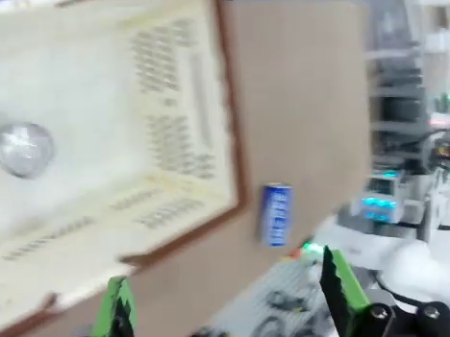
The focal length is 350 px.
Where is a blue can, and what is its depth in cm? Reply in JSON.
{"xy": [275, 223], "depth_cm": 71.2}
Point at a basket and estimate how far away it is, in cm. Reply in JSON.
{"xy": [116, 68], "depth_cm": 46.8}
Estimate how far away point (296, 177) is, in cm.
79.9
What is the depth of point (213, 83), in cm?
34.8
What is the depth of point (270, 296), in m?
1.049
